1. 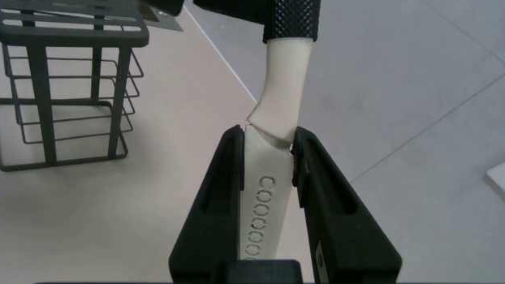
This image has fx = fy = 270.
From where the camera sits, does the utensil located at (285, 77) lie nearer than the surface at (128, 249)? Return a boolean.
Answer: True
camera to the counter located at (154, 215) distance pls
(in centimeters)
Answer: About 37.2 cm
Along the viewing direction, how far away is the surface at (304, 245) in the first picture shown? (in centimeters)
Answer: About 46.6 cm
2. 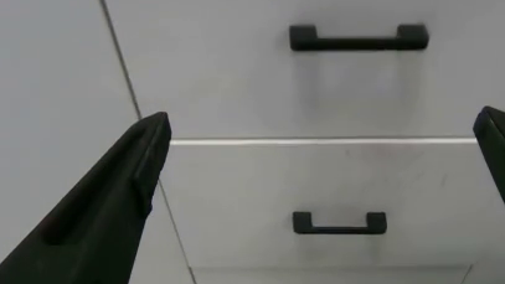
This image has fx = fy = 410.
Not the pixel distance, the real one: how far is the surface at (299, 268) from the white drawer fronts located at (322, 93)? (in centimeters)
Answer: About 27.3 cm
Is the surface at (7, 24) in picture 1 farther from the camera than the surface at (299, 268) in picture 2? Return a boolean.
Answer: False
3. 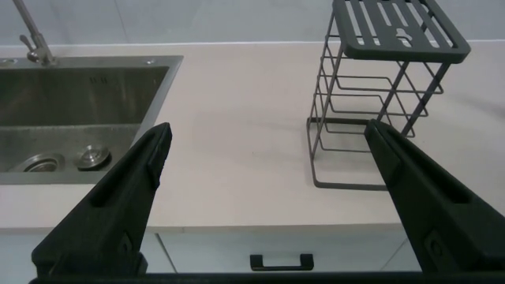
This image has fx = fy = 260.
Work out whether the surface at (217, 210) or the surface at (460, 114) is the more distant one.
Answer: The surface at (460, 114)
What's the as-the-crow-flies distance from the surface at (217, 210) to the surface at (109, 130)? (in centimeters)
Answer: About 51.9 cm
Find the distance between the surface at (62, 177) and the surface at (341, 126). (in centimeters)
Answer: About 46.4 cm
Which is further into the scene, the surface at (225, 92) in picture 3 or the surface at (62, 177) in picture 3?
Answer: The surface at (225, 92) in picture 3
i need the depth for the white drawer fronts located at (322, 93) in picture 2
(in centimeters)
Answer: About 33.4 cm
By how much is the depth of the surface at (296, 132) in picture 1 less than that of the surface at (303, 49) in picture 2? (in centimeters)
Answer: 17.4 cm
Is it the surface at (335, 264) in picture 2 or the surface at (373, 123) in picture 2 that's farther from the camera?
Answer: The surface at (335, 264) in picture 2
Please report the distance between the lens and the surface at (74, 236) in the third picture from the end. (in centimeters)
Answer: About 31.1 cm
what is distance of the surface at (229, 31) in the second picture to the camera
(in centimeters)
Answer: About 30.4 cm
